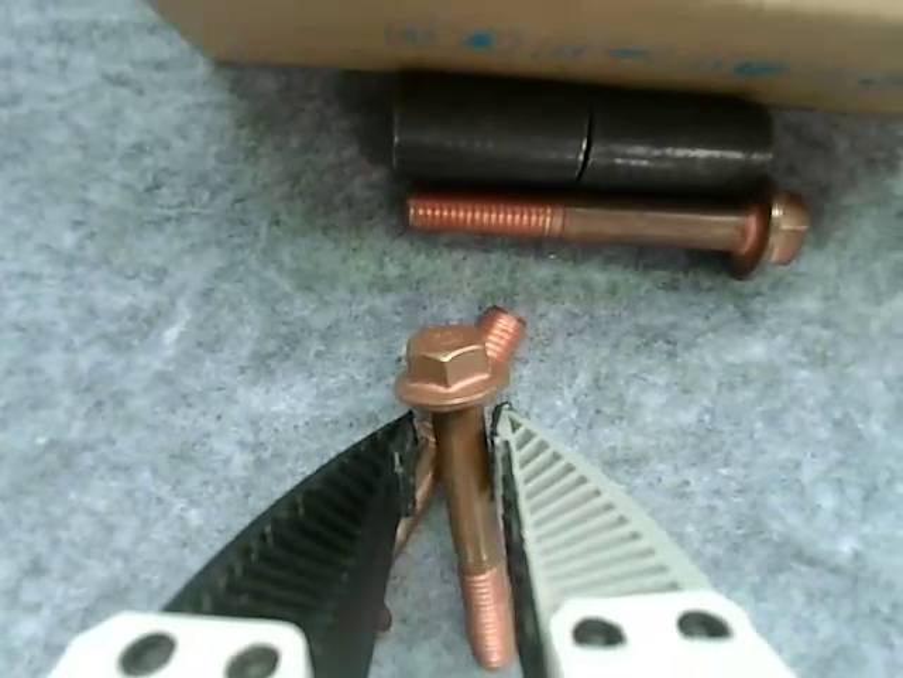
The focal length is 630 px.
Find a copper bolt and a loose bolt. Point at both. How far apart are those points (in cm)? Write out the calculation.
Copper bolt: at (462, 482), depth ≈ 12.1 cm
Loose bolt: at (607, 225), depth ≈ 12.2 cm
Difference across the image ≈ 5.6 cm
Depth difference = 12.2 − 12.1 = 0.1 cm
Straight-line distance = √(difference across the image² + depth difference²) = √(5.6² + 0.1²) = 5.6 cm
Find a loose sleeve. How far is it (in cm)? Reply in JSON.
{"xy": [579, 134], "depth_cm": 11.2}
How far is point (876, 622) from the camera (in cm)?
14.9
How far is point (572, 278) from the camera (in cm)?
13.2
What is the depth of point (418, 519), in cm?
13.3
